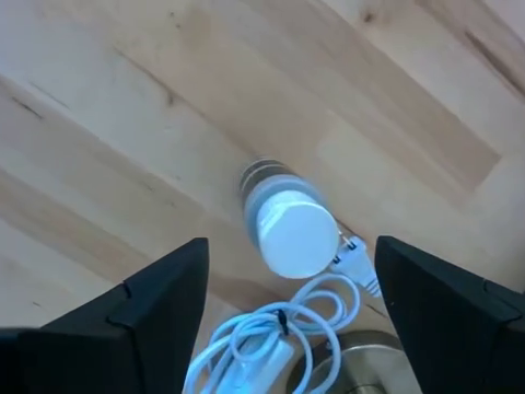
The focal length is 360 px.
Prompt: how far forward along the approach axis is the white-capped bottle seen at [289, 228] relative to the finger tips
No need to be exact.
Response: 1 centimeter along the approach axis.

